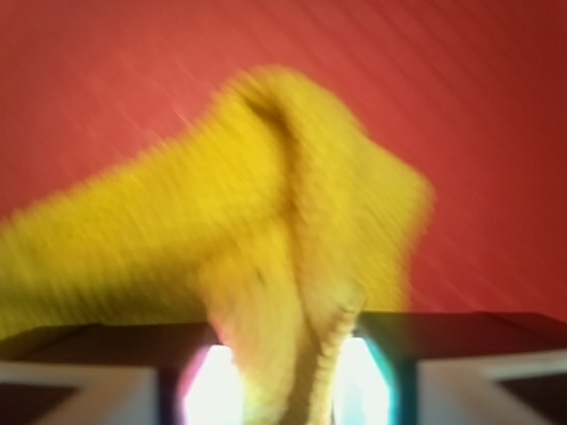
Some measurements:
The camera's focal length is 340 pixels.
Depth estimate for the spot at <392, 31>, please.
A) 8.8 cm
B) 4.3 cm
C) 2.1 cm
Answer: A
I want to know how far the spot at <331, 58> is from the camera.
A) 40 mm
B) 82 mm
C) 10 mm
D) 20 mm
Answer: B
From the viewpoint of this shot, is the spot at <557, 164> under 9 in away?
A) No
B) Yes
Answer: B
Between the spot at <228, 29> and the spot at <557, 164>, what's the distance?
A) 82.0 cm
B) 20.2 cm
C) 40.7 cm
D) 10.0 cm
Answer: D
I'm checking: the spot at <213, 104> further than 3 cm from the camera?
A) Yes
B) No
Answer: A
